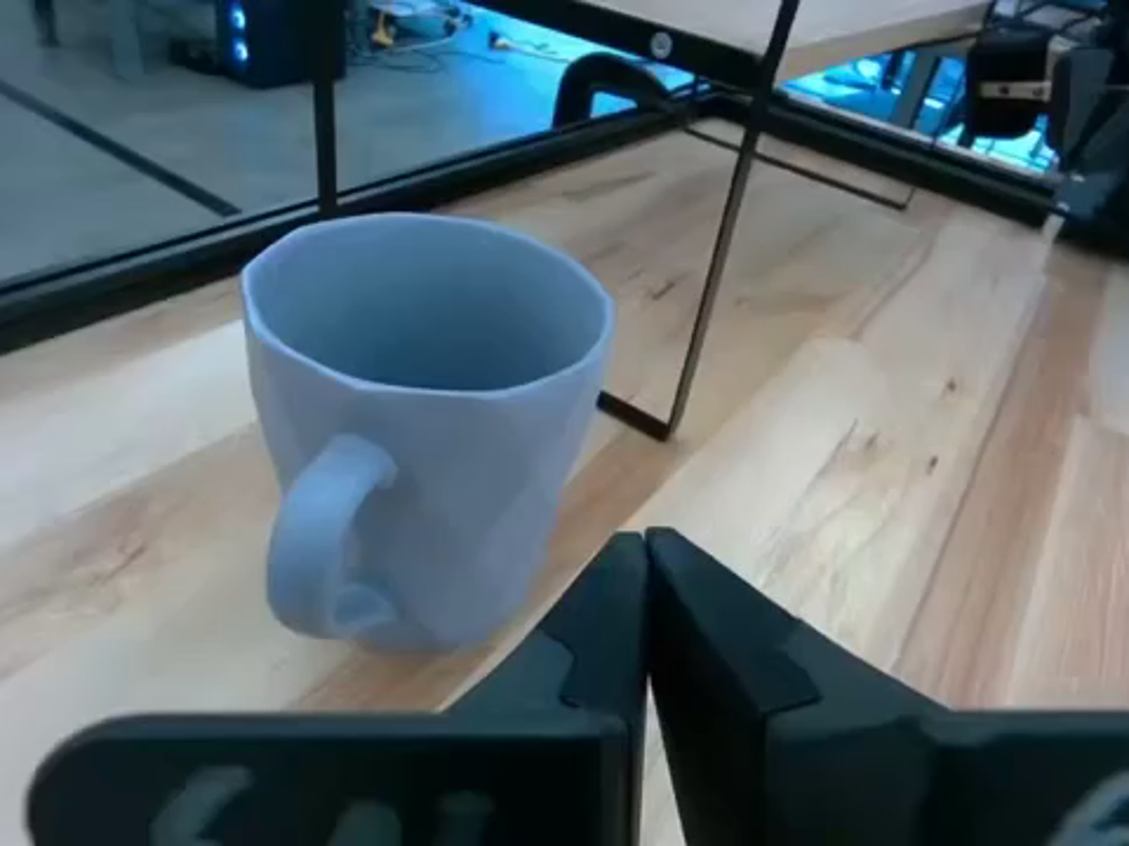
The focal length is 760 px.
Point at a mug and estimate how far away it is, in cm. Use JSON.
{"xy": [429, 325], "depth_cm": 22.2}
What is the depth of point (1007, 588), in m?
0.278
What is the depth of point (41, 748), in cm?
18.1
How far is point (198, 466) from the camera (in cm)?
26.2
